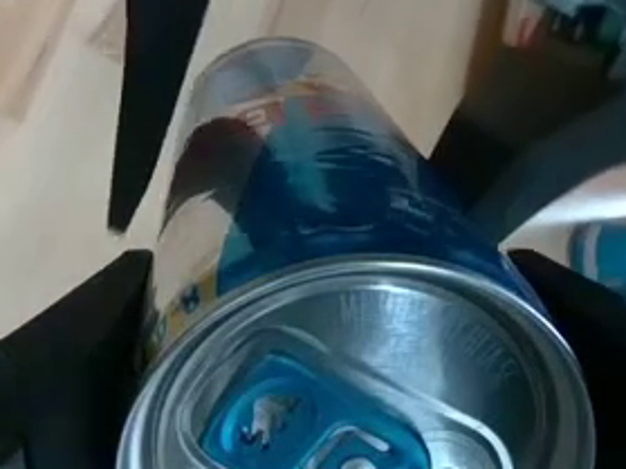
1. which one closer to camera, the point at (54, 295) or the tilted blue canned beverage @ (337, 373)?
the tilted blue canned beverage @ (337, 373)
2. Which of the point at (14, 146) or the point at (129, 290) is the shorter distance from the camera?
the point at (129, 290)
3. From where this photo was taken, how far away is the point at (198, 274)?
8.0 centimeters
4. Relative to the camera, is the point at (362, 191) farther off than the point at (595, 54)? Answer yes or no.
no
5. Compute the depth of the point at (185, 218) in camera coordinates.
9.6 centimeters
